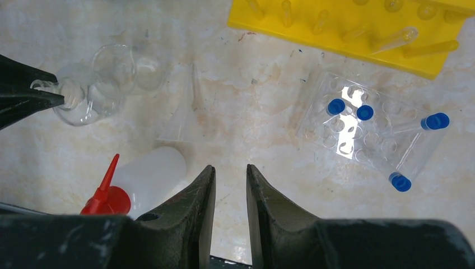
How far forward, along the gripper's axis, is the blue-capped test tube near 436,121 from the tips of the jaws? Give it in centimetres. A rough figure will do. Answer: In the pointing direction, the distance still to close between the jaws and the blue-capped test tube near 436,121 is 5 centimetres.
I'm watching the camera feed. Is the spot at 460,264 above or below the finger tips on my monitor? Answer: In the photo, the spot at 460,264 is below the finger tips.
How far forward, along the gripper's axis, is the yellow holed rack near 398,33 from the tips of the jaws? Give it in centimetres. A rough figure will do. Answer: In the pointing direction, the distance still to close between the jaws and the yellow holed rack near 398,33 is 10 centimetres.
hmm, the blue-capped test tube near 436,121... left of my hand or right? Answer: The blue-capped test tube near 436,121 lies to the gripper's right.
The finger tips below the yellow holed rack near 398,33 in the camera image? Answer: Yes.
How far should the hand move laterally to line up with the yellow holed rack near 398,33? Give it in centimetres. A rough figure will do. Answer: The left-right offset of the yellow holed rack near 398,33 with respect to the end effector is 13 centimetres to the right.
